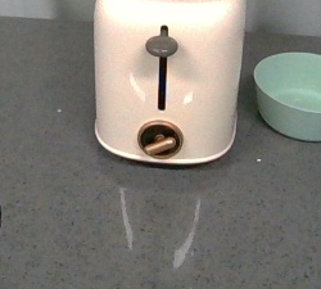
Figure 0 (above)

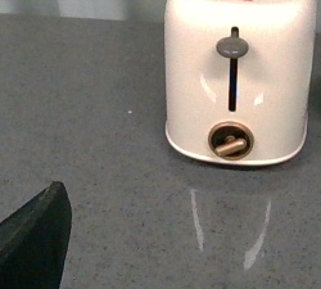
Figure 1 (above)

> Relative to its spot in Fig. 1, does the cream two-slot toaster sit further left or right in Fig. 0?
left
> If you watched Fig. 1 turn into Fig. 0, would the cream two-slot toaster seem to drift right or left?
left
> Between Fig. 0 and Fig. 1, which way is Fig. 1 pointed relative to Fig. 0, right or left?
left
